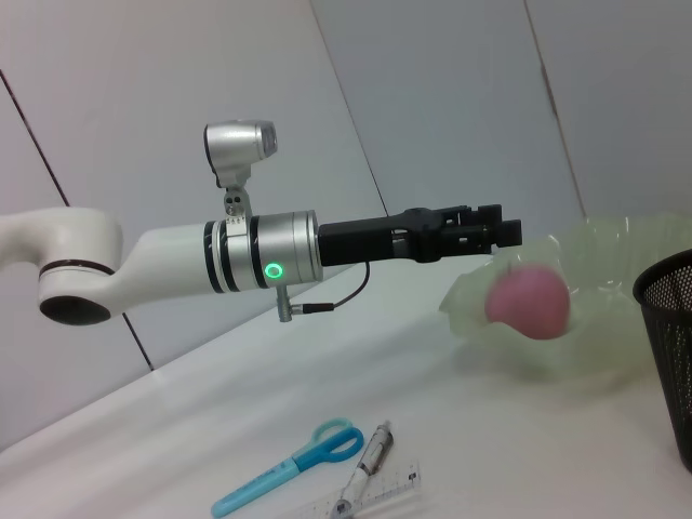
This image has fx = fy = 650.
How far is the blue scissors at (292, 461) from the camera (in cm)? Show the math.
True span ≈ 10.8 cm
Endpoints: (229, 494), (358, 429)
Apparent span = sqrt((358 - 229)^2 + (494 - 429)^2) = 144 px
Distance = focal length * true span / apparent span = 650 * 10.8 / 144 = 48.8 cm
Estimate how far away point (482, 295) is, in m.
0.583
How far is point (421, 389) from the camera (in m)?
0.549
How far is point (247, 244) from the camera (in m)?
0.483
